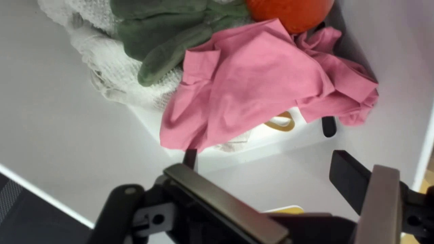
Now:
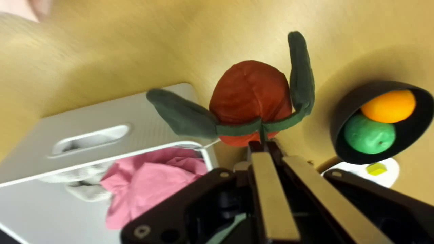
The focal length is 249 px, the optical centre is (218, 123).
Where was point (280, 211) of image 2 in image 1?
on the gripper
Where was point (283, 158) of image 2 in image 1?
on the gripper
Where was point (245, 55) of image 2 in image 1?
out of view
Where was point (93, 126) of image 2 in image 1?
out of view
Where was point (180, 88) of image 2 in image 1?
out of view
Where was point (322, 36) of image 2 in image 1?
out of view
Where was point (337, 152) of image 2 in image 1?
out of view
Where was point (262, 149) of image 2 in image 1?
on the gripper
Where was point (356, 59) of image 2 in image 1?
out of view
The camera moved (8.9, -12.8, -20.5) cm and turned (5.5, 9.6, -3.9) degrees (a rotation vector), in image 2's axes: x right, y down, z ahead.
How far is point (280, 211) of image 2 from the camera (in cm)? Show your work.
Match in image 1: it moves with the camera, so can't triangulate
Depth ~ 8.6 cm
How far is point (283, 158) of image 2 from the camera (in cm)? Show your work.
Match in image 1: it moves with the camera, so can't triangulate
Depth ~ 14.0 cm
